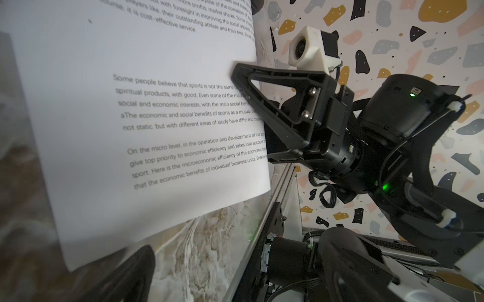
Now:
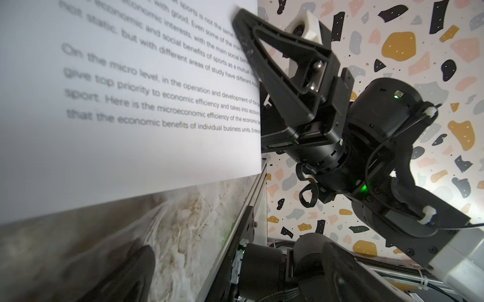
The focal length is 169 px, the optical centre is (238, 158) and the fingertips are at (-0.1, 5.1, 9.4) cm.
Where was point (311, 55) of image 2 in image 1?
[305, 83]
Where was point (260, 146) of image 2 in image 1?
[267, 168]
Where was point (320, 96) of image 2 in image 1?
[314, 122]
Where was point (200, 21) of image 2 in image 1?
[205, 89]
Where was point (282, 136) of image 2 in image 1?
[288, 154]
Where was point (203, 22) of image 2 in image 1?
[208, 89]
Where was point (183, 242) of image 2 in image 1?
[214, 242]
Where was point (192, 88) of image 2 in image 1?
[204, 142]
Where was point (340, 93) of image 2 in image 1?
[337, 112]
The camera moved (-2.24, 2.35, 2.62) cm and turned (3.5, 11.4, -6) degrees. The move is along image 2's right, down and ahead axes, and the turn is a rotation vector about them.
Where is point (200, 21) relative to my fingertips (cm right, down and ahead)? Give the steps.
Same point in image 1: (205, 89)
Lens distortion: small
With the camera's turn undone = (205, 89) rotated by (-3.5, -11.4, 6) degrees = (177, 92)
Disparity in y = 92 - 21 = 71 px
Pixels from centre = 92 - 158 = -66 px
Depth = (focal length × move down - pixels from centre × move ahead) / disparity = (169 × 2.35 - (-66) × 2.62) / 71 = (397.15 - (-172.92)) / 71 = 570.07 / 71 = 8.0 cm
Right of the camera ≈ -1.8 cm
Down from the camera ≈ -6.2 cm
From the fingertips = (right, down, depth) - fingertips = (-1.8, -6.2, 8.0) - (-0.1, 5.1, 9.4) = (-1.7, -11.3, -1.4) cm
Between the fingers? no
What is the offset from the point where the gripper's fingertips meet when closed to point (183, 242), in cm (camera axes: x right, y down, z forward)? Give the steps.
Same point in image 1: (214, 242)
Lens distortion: small
With the camera's turn undone = (214, 242) rotated by (-3.5, -11.4, 6) degrees = (167, 255)
Disparity in x = 167 - 183 = -16 px
Pixels from centre = 167 - 238 = -71 px
Depth = (focal length × move right - pixels from centre × move ahead) / disparity = (169 × (-2.24) - (-71) × 2.62) / (-16) = (-378.56 - (-186.02)) / (-16) = -192.54 / (-16) = 12.0 cm
Right of the camera ≈ -4.0 cm
Down from the camera ≈ 5.6 cm
From the fingertips = (right, down, depth) - fingertips = (-4.0, 5.6, 12.0) - (-0.1, 5.1, 9.4) = (-3.9, 0.5, 2.6) cm
Between the fingers? no
